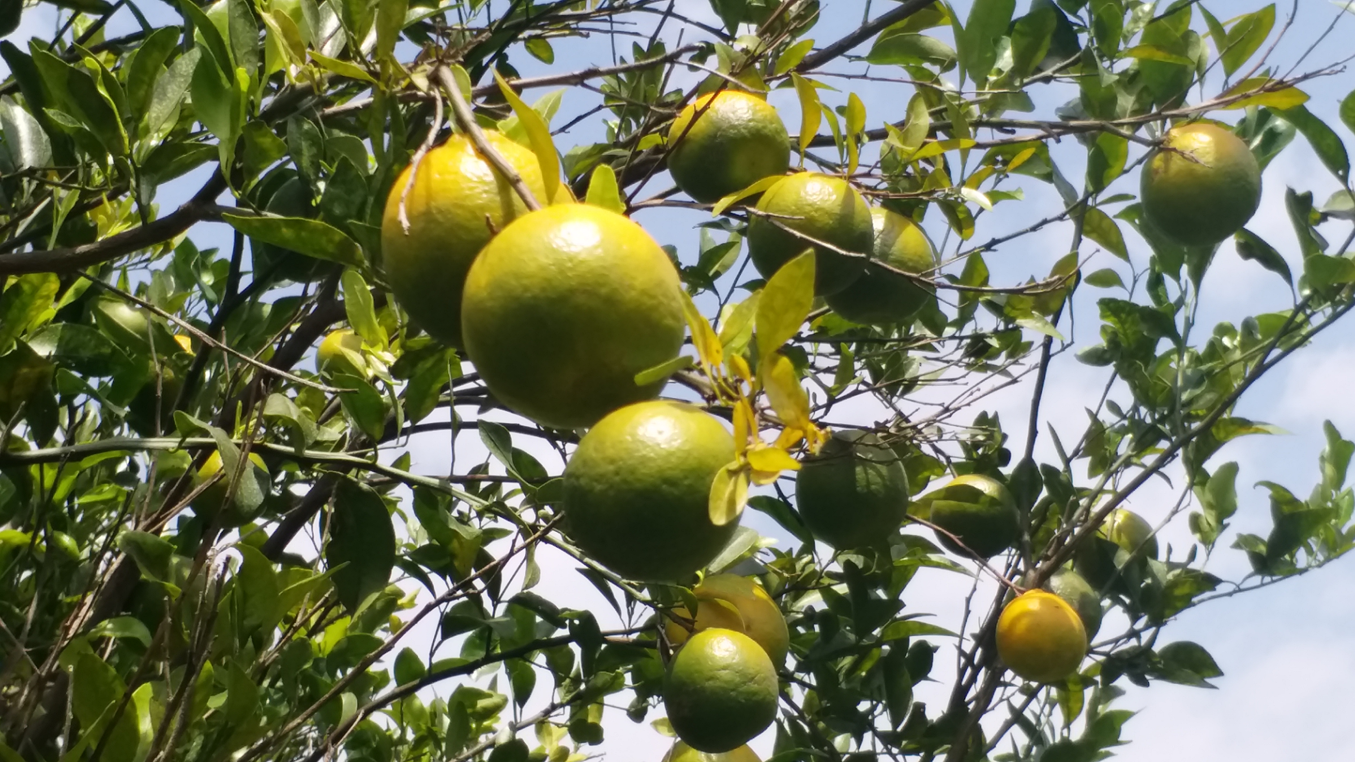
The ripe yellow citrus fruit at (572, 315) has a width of 7.8 cm.
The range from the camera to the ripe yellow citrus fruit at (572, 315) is 55.7 cm.
